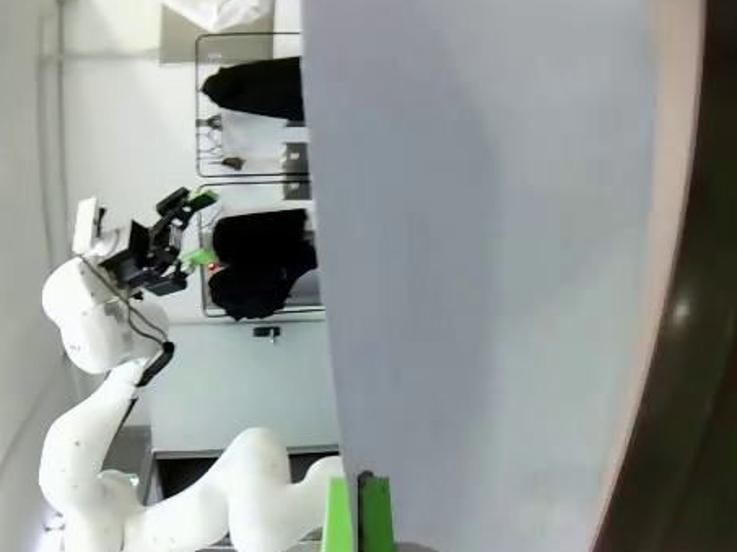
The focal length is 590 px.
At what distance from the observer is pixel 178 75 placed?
3.901 m

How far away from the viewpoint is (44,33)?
341.2cm

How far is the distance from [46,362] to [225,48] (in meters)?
2.554

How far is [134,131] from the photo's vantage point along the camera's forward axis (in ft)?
13.029

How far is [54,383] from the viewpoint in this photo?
387.2 cm

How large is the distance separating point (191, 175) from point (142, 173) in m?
0.364

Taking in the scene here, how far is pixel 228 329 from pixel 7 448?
2.196 metres

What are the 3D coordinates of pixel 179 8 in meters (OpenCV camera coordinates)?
(-0.666, -0.980, 1.938)

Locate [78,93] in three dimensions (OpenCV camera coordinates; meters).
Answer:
(-2.044, -1.349, 3.786)

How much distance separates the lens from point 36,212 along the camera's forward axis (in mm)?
3609

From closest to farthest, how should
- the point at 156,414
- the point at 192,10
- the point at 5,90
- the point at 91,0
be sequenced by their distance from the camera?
the point at 192,10 < the point at 5,90 < the point at 91,0 < the point at 156,414

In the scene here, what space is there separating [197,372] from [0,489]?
7.364ft

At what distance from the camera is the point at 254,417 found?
522.8 cm

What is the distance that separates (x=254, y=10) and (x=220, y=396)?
3.841 metres

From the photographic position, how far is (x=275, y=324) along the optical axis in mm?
4977

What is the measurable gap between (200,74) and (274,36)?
57.5 centimetres

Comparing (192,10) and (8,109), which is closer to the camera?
(192,10)

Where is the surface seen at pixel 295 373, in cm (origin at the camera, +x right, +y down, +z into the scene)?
(-64.4, 85.6, 515.5)

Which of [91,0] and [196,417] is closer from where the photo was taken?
[91,0]

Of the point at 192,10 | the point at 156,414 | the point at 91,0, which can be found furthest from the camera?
the point at 156,414

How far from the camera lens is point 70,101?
379.4 cm

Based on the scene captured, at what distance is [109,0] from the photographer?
360.4 centimetres

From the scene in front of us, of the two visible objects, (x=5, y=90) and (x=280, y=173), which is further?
(x=280, y=173)
